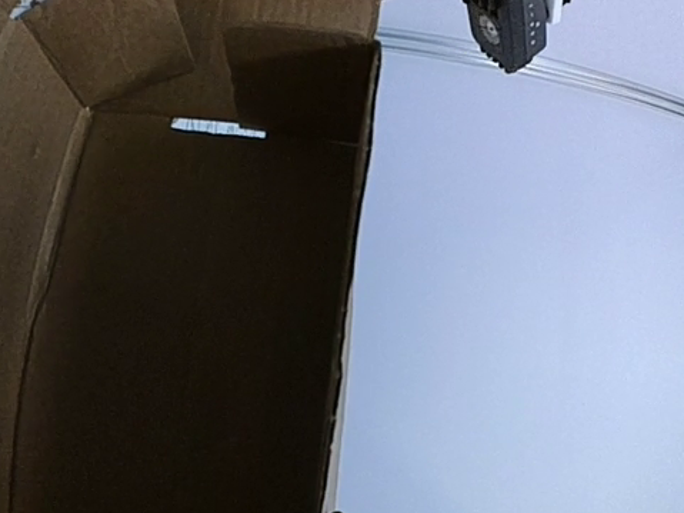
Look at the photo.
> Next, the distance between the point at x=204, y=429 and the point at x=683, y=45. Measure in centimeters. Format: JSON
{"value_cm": 91.2}
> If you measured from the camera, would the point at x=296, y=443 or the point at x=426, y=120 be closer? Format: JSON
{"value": "point at x=296, y=443"}
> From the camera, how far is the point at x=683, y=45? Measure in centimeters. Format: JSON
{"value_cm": 64.2}
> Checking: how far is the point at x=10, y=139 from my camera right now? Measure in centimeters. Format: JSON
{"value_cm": 10.1}
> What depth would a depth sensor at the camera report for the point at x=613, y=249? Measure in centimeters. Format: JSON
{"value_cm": 76.3}
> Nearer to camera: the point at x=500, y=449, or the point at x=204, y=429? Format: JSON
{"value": "point at x=204, y=429"}
